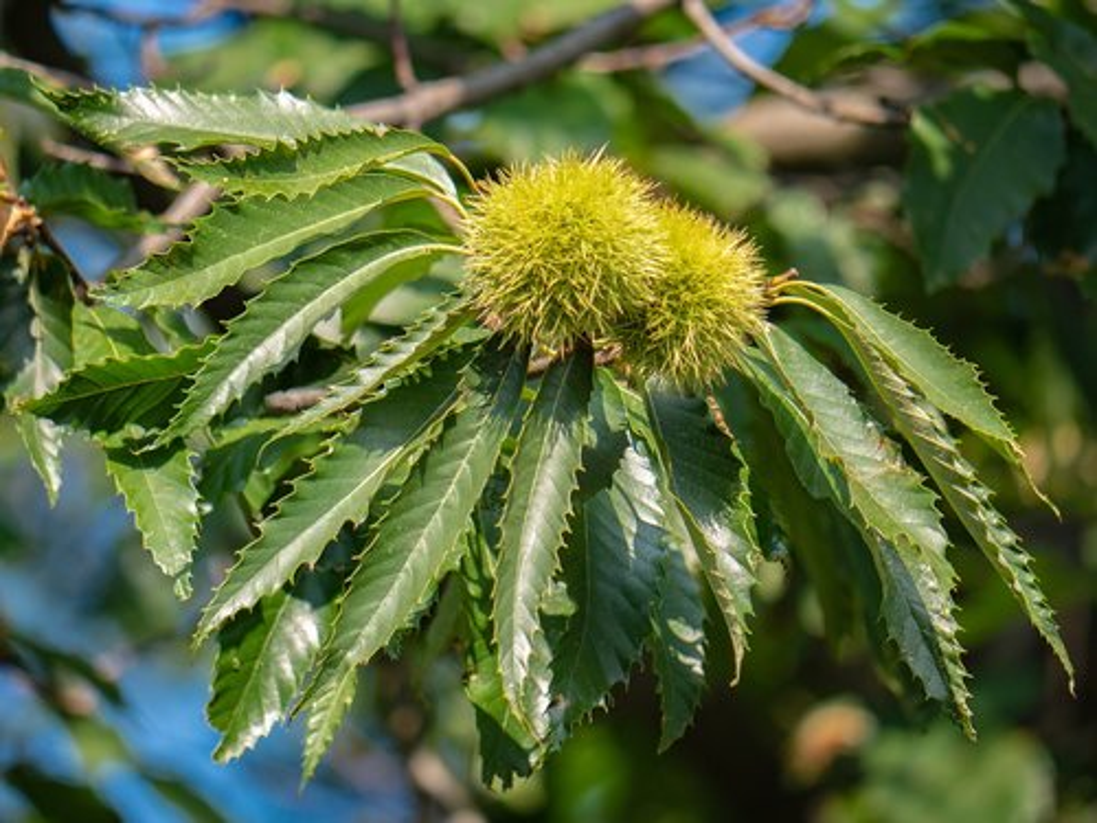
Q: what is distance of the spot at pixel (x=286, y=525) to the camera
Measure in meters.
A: 0.760 meters
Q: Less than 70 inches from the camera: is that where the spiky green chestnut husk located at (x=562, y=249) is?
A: yes
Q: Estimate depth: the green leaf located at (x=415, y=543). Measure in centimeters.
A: 75.6 centimeters
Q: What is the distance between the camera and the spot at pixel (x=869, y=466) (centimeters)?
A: 77.0 centimeters
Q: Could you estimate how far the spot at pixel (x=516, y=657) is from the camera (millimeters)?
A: 734 millimeters
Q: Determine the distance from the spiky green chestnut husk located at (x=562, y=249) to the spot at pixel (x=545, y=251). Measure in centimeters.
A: 0.5 centimeters
